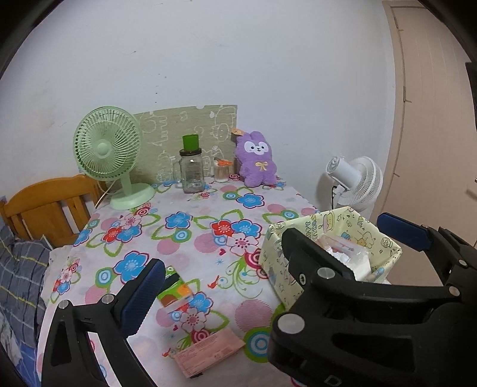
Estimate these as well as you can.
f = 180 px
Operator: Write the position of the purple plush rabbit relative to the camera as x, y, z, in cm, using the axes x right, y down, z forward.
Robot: (5.8, -16.1, 61.4)
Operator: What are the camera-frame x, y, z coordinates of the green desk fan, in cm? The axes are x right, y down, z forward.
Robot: (-33.9, -15.0, 36.1)
